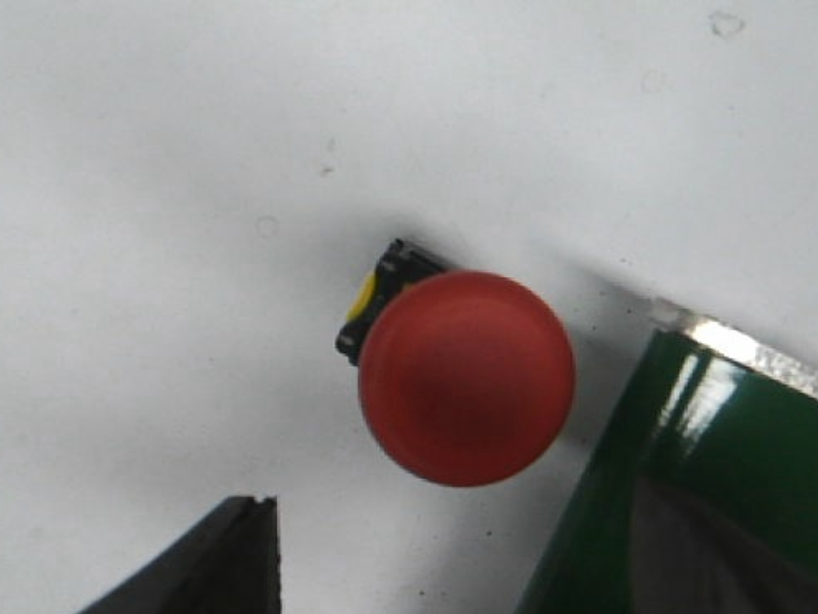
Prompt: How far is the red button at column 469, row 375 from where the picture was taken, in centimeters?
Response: 14.1

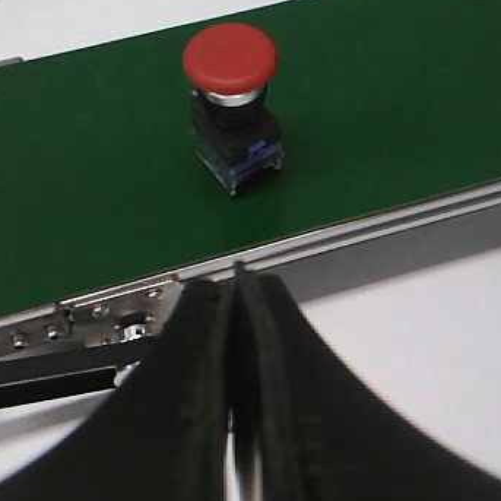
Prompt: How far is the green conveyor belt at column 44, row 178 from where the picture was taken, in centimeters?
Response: 35.1

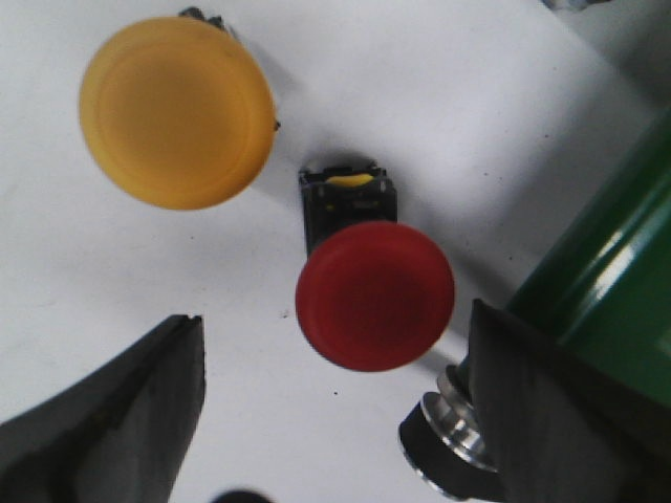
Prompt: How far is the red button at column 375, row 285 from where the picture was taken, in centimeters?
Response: 12.0

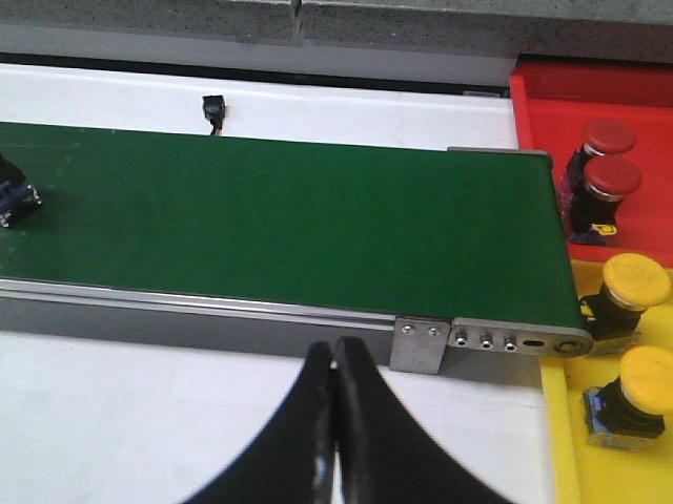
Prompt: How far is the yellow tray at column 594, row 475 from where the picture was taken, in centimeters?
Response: 30.9

